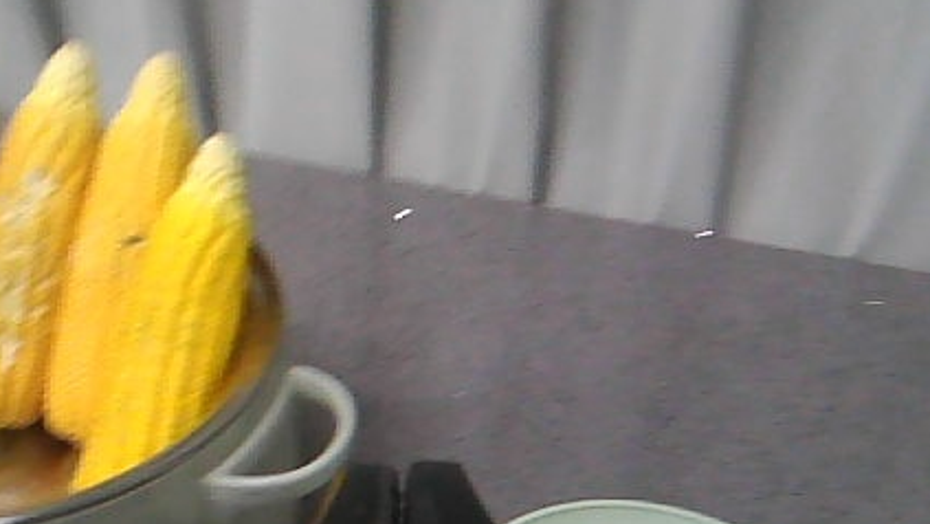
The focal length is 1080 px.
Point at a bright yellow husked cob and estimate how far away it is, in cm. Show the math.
Location: (150, 139)
Opposite edges: (45, 418), (180, 62)
Size in pixels = sqrt((180 - 45)^2 + (418 - 62)^2) = 381 px
Actual size ≈ 16.8 cm
Distance from the camera = focal length * actual size / size in pixels = 1080 * 16.8 / 381 = 47.6 cm
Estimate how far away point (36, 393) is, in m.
0.472
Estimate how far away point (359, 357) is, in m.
0.628
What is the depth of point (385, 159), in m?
0.814
